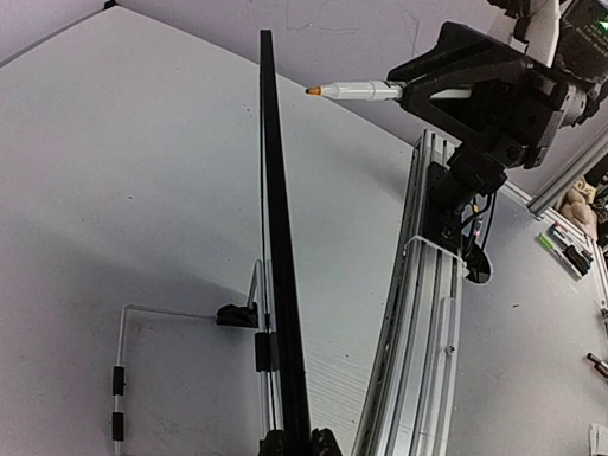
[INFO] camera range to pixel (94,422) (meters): 0.298
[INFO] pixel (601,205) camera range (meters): 2.164
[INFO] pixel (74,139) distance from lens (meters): 0.476
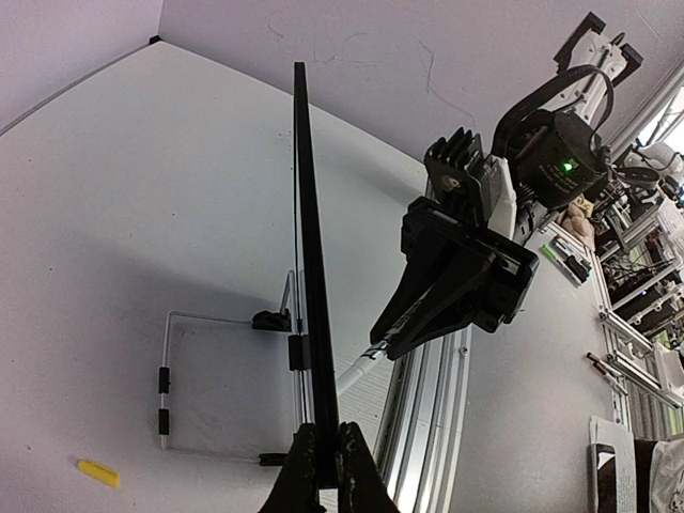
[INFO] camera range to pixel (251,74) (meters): 0.762
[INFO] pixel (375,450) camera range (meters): 0.369
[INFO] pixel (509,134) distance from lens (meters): 0.242
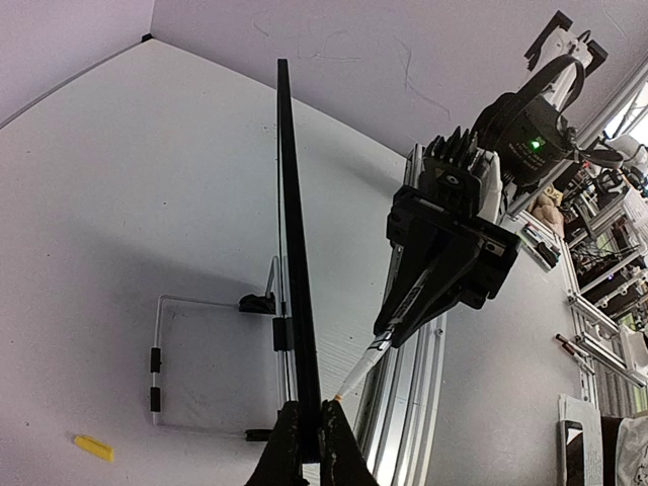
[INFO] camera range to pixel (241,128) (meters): 0.611
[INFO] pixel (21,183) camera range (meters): 0.371
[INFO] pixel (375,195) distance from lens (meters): 0.639
